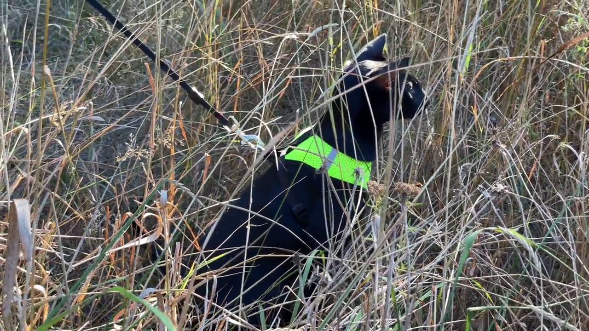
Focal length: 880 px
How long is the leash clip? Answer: 0.062 metres
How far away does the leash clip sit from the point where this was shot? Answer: 1.173 metres
